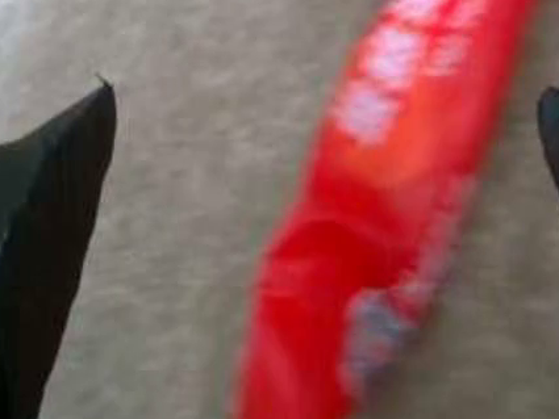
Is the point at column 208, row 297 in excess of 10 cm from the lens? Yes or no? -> Yes
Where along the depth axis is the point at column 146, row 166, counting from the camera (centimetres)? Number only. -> 29.6
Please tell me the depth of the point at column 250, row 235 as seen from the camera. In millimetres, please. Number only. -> 246
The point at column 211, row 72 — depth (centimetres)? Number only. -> 30.2
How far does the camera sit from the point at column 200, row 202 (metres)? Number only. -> 0.267
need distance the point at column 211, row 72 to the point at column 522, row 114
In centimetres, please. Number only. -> 15.0
